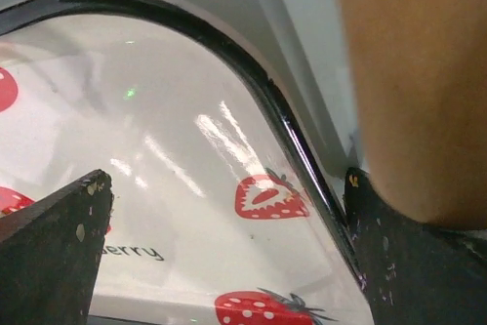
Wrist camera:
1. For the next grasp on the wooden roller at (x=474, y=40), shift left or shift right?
Right, as far as I can tell.
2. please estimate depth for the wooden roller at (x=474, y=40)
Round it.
Roughly 9 cm from the viewpoint.
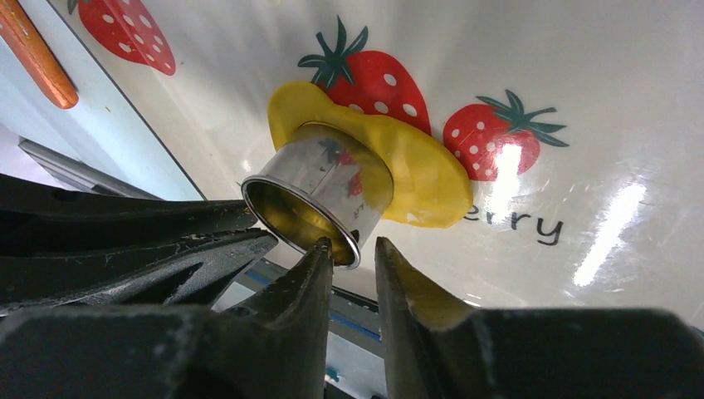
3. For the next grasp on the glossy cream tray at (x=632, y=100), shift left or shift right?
Right, as far as I can tell.
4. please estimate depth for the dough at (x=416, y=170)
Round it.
Roughly 15 cm from the viewpoint.
